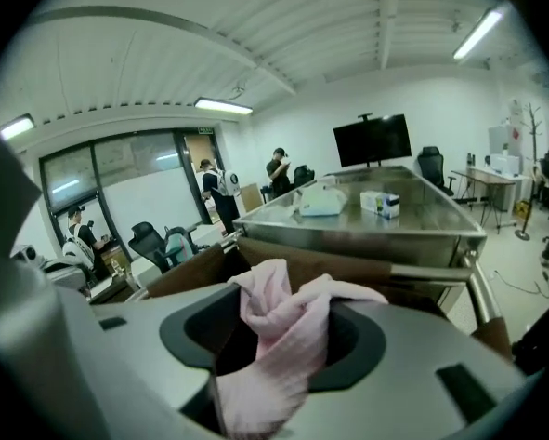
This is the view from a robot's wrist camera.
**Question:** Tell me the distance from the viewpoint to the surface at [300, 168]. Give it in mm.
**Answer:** Approximately 1982 mm.

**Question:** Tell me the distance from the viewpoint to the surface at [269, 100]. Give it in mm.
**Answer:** Approximately 2678 mm.

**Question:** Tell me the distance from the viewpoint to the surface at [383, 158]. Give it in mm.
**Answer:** Approximately 1847 mm.

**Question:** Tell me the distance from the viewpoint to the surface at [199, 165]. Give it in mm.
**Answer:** Approximately 2770 mm.

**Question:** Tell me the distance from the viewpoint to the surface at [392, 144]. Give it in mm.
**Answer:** Approximately 1677 mm.

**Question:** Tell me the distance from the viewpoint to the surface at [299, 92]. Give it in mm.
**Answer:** Approximately 2307 mm.

